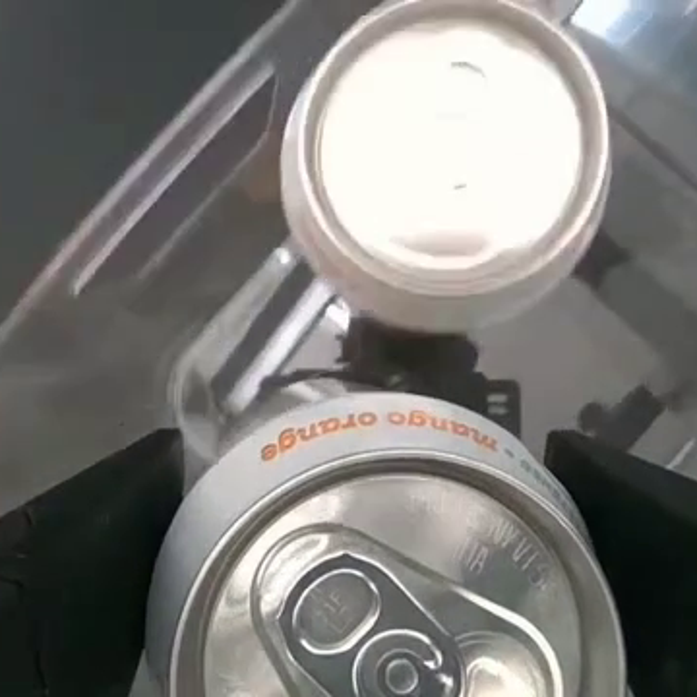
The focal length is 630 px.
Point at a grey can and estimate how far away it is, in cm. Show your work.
Position in the image: (378, 570)
Edges: (163, 545), (589, 545)
Apparent span = 589 - 163 = 426 px
Actual span ≈ 5.4 cm
Distance = focal length * actual span / apparent span = 630 * 5.4 / 426 = 8.0 cm
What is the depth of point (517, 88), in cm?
11.2
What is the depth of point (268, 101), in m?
0.234
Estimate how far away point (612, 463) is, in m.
0.090
